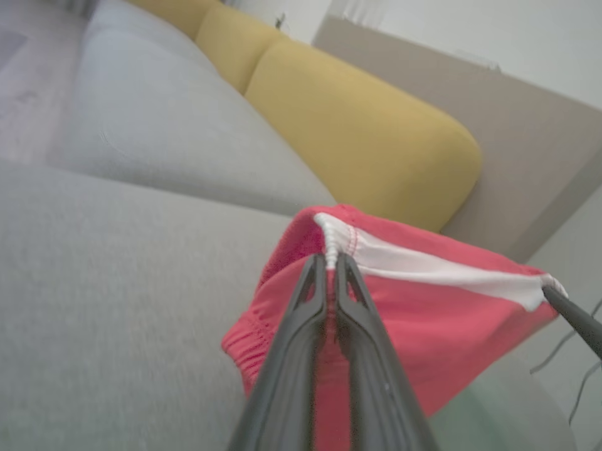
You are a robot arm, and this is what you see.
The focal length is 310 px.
The spot at pixel (207, 268) lies at roughly 28.2 centimeters from the camera.
Along the camera's viewing axis, the spot at pixel (121, 262) is 24.2 centimeters out.
The spot at pixel (195, 31) and the spot at pixel (271, 46) differ in depth, and the closer of them is the spot at pixel (271, 46).
